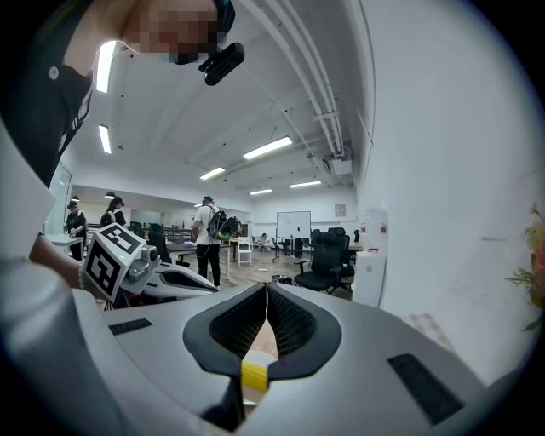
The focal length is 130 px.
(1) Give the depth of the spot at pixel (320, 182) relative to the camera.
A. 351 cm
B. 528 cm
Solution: A. 351 cm
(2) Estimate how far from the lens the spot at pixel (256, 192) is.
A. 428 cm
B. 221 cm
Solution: A. 428 cm
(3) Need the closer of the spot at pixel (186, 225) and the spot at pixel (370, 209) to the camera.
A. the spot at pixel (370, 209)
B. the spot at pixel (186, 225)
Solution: A. the spot at pixel (370, 209)
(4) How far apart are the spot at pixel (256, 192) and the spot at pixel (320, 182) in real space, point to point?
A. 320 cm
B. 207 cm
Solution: B. 207 cm
